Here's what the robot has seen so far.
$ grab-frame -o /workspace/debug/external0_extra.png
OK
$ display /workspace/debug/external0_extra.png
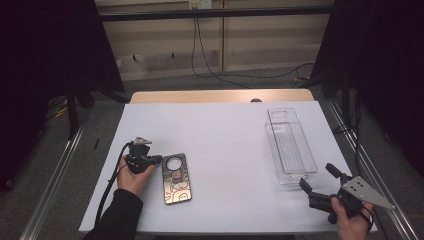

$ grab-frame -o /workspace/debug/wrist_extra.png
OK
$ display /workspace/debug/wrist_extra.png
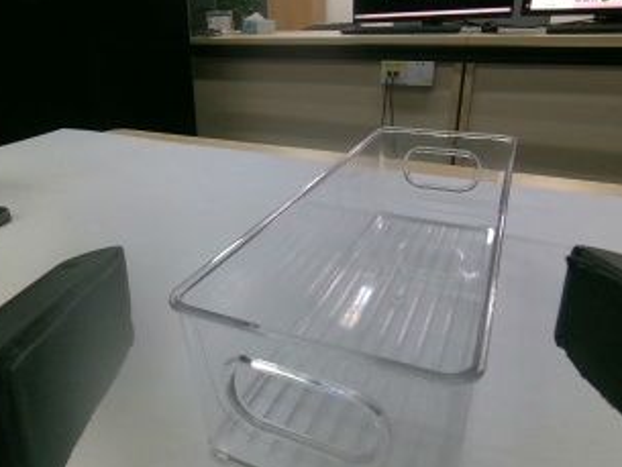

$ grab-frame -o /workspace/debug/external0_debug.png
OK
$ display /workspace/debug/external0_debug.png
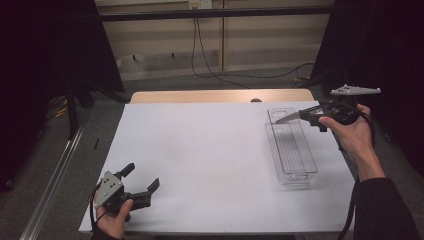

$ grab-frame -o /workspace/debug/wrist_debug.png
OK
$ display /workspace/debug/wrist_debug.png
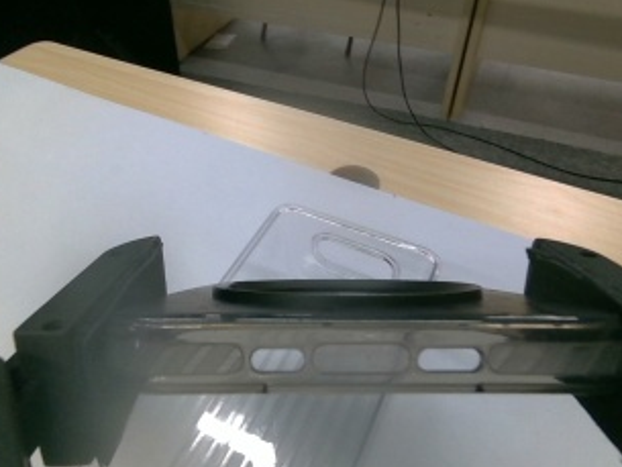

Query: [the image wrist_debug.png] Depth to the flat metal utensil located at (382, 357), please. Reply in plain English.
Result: 7 cm, roughly.
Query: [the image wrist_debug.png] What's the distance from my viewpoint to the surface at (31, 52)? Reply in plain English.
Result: Maybe 62 cm.
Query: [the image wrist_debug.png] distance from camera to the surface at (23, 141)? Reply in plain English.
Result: Its depth is about 44 cm.
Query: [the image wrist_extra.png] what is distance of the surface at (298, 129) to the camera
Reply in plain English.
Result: Maybe 172 cm.
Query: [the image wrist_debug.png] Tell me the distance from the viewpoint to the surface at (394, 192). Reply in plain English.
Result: Roughly 41 cm.
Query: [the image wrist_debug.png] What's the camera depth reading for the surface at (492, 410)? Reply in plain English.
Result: The camera is 26 cm from the surface at (492, 410).
